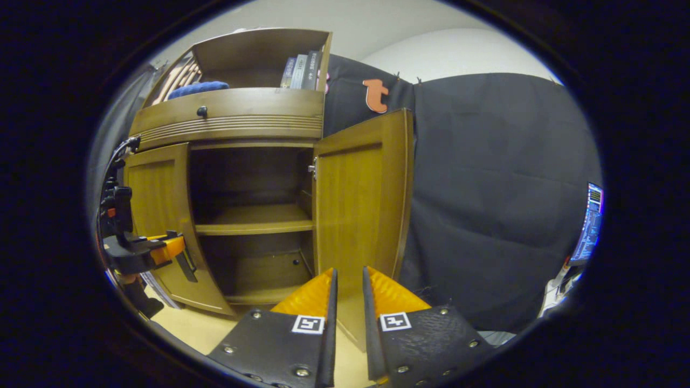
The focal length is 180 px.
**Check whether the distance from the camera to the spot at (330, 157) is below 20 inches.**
Yep

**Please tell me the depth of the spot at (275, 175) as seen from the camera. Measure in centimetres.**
About 65.7 centimetres

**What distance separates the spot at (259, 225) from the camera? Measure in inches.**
About 15.3 inches

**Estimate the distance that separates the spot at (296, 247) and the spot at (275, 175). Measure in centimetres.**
About 38.7 centimetres

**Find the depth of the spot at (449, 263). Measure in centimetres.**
About 74.2 centimetres

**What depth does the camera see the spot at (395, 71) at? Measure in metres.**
About 1.004 metres

